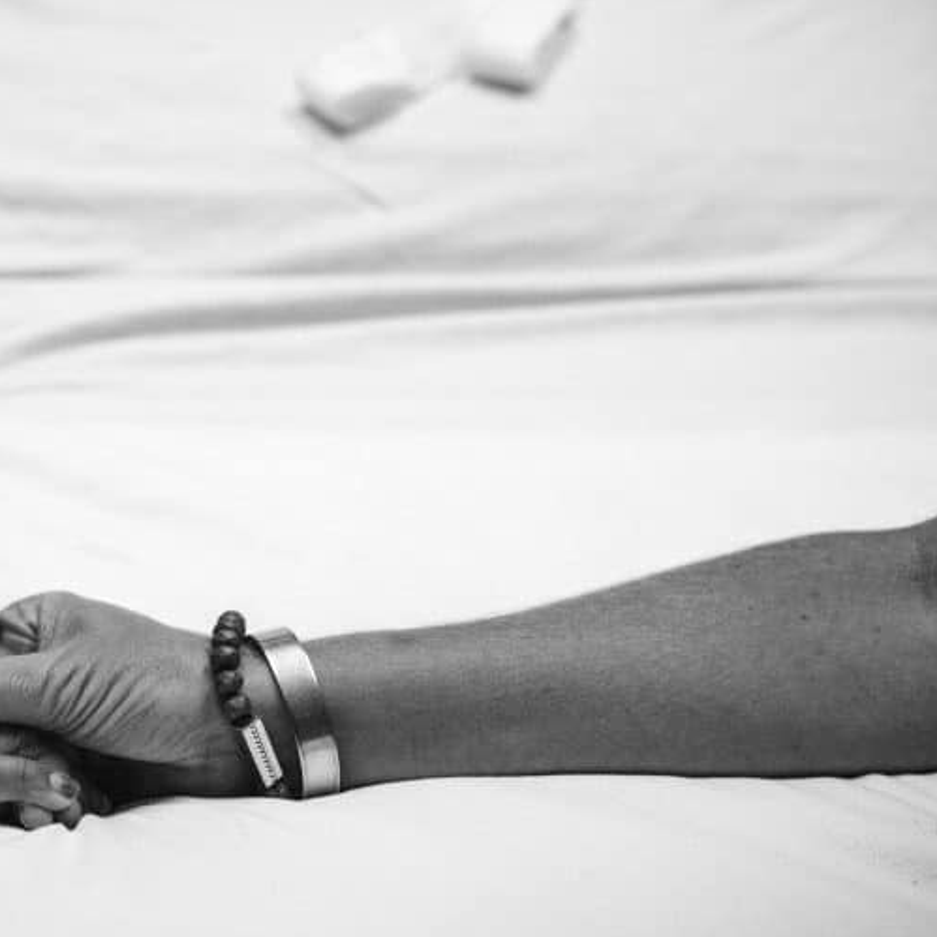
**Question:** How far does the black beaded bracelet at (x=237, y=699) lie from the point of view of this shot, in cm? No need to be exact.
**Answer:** Approximately 66 centimeters

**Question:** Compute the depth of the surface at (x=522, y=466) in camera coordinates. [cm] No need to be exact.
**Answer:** Approximately 77 centimeters

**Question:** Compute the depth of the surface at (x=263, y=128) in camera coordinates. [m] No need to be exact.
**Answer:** Approximately 0.92 meters

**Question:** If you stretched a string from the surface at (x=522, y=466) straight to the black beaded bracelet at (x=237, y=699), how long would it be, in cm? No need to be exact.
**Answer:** Approximately 18 centimeters

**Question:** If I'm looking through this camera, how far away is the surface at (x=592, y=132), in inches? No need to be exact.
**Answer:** Approximately 36 inches

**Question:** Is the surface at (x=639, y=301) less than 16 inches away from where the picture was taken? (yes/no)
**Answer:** No

